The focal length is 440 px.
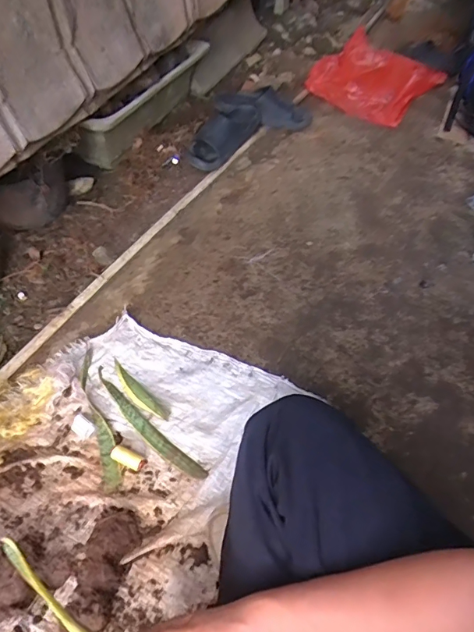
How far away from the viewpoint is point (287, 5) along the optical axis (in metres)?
1.460

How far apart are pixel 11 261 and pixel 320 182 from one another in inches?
31.58

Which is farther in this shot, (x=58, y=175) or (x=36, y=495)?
(x=58, y=175)

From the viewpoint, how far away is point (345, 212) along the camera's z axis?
1145mm

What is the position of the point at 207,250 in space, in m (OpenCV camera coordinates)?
(-0.069, -0.154, 1.042)

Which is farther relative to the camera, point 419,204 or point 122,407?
point 419,204

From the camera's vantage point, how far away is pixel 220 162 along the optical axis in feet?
3.862

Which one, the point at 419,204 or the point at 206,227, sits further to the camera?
the point at 419,204

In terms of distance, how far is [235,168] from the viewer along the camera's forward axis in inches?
47.55

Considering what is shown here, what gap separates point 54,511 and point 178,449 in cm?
20.9

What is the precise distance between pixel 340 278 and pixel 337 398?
29.6 centimetres

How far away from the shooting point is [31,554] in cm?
62.1

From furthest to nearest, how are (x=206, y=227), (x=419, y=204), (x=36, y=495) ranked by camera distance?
(x=419, y=204), (x=206, y=227), (x=36, y=495)

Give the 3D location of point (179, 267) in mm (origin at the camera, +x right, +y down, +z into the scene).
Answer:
(-129, -110, 994)

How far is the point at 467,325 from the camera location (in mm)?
945

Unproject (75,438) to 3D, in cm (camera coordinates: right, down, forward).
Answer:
(-27.9, 21.2, 76.0)

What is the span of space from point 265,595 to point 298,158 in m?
1.138

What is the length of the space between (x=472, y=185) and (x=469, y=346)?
629mm

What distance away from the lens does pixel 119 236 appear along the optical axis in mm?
1048

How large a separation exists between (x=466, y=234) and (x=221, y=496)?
897 millimetres

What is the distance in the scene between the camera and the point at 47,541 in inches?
25.86

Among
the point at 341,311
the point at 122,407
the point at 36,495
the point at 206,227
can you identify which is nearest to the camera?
the point at 36,495

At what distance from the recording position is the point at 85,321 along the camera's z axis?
0.895 meters
